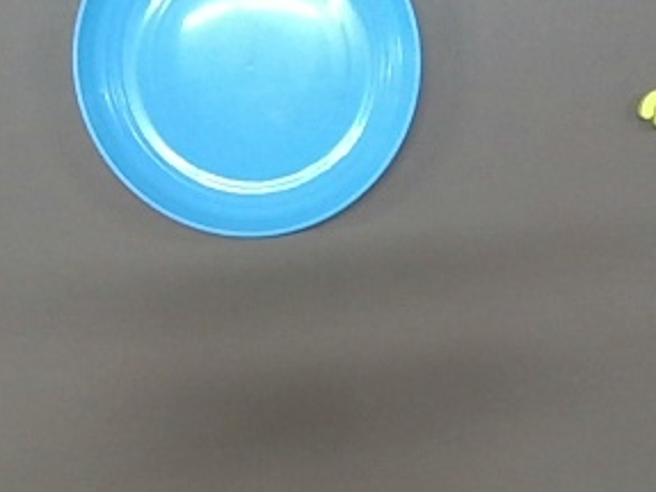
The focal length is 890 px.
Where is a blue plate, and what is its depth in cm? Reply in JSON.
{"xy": [248, 53], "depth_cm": 52.0}
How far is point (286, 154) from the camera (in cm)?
52.9
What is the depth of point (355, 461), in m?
0.573
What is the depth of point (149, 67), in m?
0.520
